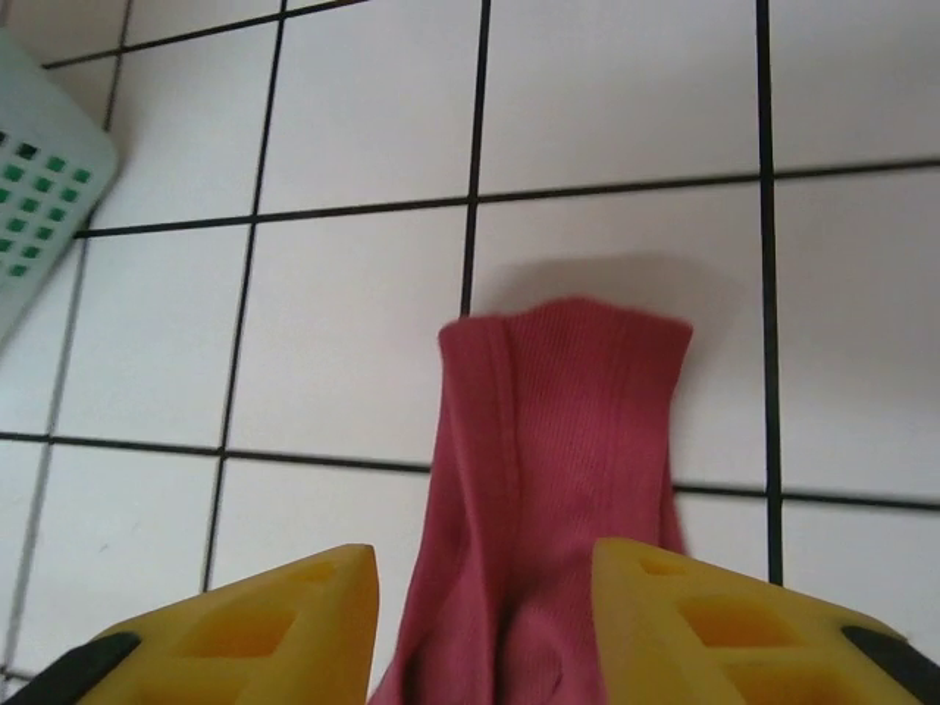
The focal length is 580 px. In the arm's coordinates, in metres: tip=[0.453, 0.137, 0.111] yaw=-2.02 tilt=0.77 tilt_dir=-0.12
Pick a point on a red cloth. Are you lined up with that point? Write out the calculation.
Red cloth: pixel (552, 463)
Spot straight below the gripper: (573, 539)
Gap right in the picture ≈ -0.005 m
Gap up in the picture ≈ 0.024 m
Picture right, in the arm's axes = (cos(yaw), sin(yaw)) = (cos(-2.02), sin(-2.02)) = (-0.434, -0.901)
Picture up, in the arm's axes = (-sin(yaw), cos(yaw)) = (0.901, -0.434)
Move = gap right × picture right + gap up × picture up = -0.005 × (-0.434, -0.901) + 0.024 × (0.901, -0.434) = (0.024, -0.006) m
Target = tip + move = (0.453, 0.137) + (0.024, -0.006) = (0.477, 0.131) m
Length of the move = √(0.024² + (-0.006)²) = 0.025 m
Lined up (within 0.02 m)? 0.025 ≥ 0.02, so no
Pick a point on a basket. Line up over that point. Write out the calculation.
Basket: pixel (56, 154)
Spot straight below the gripper: (573, 539)
Gap right in the picture ≈ -0.199 m
Gap up in the picture ≈ 0.157 m
Picture right, in the arm's axes = (cos(yaw), sin(yaw)) = (cos(-2.02), sin(-2.02)) = (-0.434, -0.901)
Picture up, in the arm's axes = (-sin(yaw), cos(yaw)) = (0.901, -0.434)
Move = gap right × picture right + gap up × picture up = -0.199 × (-0.434, -0.901) + 0.157 × (0.901, -0.434) = (0.228, 0.111) m
Target = tip + move = (0.453, 0.137) + (0.228, 0.111) = (0.681, 0.248) m
Length of the move = √(0.228² + 0.111²) = 0.254 m
Lined up before moving (within 0.02 m)? 0.254 ≥ 0.02, so no
